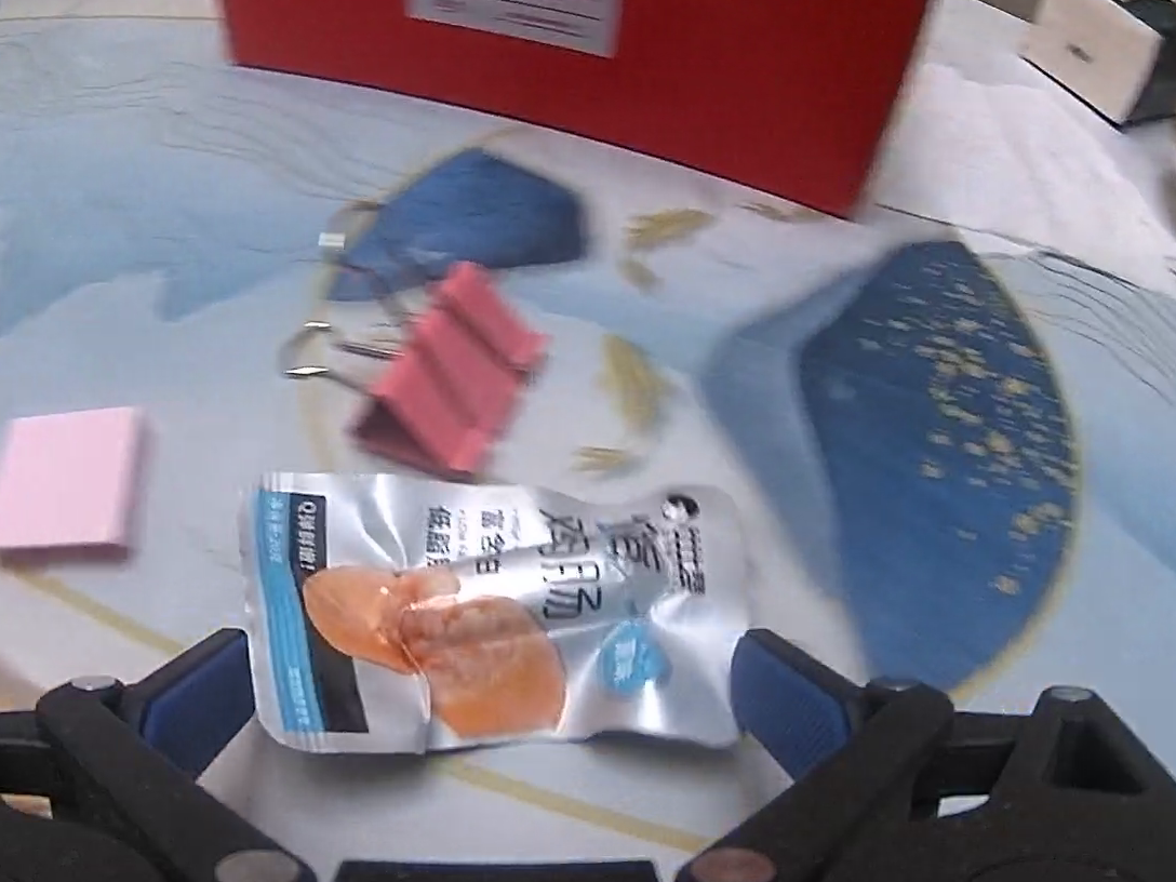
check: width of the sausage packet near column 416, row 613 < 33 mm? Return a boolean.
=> false
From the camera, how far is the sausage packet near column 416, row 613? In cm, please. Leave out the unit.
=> 15.0
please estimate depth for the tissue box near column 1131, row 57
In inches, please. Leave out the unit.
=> 12.5
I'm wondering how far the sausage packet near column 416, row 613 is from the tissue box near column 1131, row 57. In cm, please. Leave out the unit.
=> 49.6
